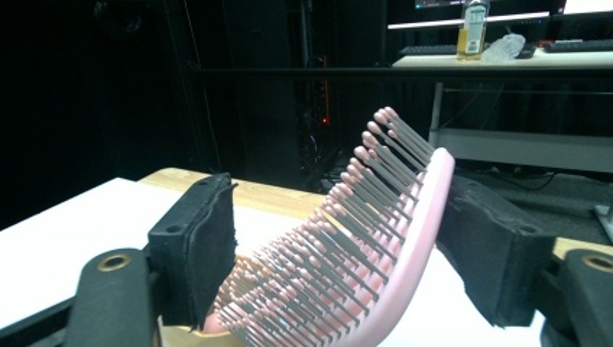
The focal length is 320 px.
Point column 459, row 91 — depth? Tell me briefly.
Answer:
145.3 centimetres from the camera.
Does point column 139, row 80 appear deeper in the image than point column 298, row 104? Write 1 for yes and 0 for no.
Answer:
0
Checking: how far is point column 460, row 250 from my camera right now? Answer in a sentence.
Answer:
Point column 460, row 250 sits about 8.5 centimetres away.
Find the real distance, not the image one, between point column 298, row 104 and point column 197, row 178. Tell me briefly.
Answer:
Roughly 120.0 centimetres.
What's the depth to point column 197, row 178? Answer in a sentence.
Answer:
The depth is 56.7 centimetres.
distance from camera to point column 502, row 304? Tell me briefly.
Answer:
Roughly 7.2 centimetres from the viewpoint.
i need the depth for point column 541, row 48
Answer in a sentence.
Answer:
I'd say 117.5 centimetres.
